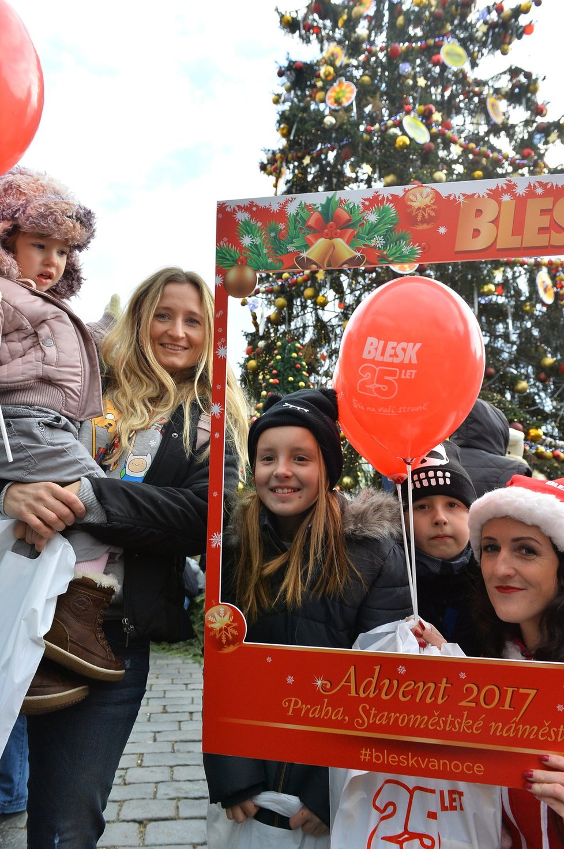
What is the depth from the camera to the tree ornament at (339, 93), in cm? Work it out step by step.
Edge pixels: (326, 94), (356, 94)
True size across the view ≈ 26.8 cm
Apparent size = 356 − 326 = 30 px
Focal length ≈ 630 px
Distance from the camera = focal length × true size ÷ apparent size = 630 × 26.8 ÷ 30 = 562.8 cm
